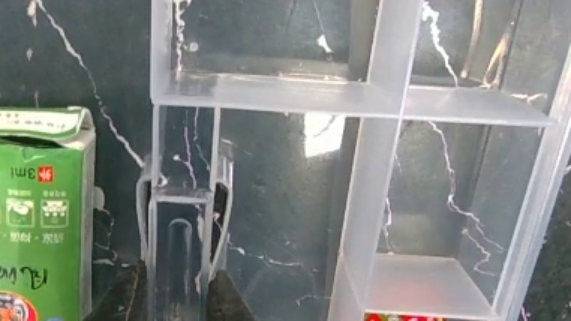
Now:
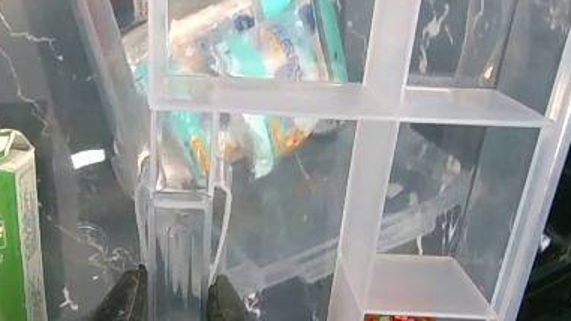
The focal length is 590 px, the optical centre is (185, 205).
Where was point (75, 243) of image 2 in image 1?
out of view
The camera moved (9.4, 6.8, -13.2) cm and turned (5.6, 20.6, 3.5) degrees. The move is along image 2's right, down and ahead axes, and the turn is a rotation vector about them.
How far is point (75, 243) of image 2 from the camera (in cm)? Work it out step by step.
Match in image 1: out of view, so can't triangulate
Depth by eye ≈ 32.3 cm
